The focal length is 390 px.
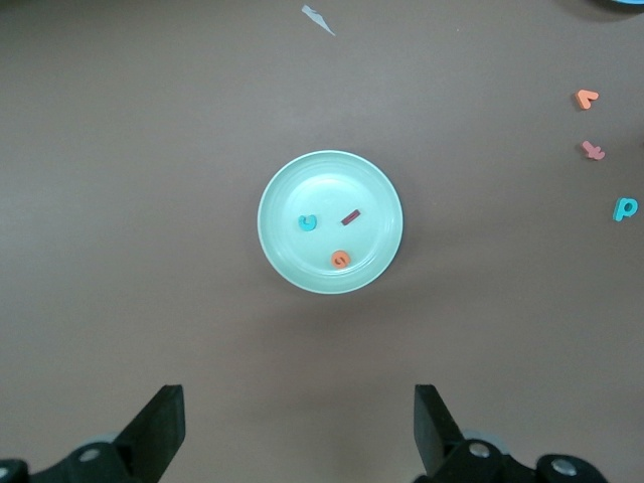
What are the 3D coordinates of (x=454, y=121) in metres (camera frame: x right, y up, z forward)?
(0.173, 0.167, 0.520)

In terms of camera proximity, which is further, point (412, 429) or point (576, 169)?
point (412, 429)

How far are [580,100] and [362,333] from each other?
429 mm

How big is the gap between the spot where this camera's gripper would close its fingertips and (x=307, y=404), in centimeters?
48.4

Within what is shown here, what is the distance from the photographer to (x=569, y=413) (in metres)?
0.587

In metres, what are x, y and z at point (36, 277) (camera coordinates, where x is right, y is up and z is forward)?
(-0.448, -0.049, 0.600)

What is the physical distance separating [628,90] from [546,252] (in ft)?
0.752

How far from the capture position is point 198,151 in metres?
0.548

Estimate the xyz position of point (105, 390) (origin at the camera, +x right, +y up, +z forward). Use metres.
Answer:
(-0.358, -0.236, 0.629)

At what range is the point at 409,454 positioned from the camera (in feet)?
2.022

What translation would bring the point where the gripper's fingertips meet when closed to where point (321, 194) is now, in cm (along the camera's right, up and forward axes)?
(0.5, 13.3, 38.0)

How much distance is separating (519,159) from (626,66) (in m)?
0.168

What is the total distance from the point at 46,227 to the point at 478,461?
673mm

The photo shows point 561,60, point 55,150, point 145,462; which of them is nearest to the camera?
point 145,462

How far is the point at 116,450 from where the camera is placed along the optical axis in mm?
108

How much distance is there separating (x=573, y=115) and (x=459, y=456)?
0.550 meters

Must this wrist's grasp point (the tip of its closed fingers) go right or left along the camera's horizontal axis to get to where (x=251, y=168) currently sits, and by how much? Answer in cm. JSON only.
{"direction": "left", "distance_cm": 9.4}

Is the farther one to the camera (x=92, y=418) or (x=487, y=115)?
(x=92, y=418)

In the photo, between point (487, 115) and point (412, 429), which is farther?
point (412, 429)

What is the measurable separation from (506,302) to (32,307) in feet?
2.381

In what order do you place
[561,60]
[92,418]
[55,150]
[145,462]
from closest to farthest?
[145,462] < [561,60] < [55,150] < [92,418]

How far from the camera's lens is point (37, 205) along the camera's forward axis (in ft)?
1.896

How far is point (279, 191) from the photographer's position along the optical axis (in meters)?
0.540

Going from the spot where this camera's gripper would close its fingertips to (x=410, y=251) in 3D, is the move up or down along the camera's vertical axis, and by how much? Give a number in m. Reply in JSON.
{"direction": "up", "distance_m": 0.055}

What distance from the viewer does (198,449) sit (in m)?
0.639

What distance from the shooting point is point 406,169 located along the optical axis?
21.09 inches

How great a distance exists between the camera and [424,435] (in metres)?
0.136
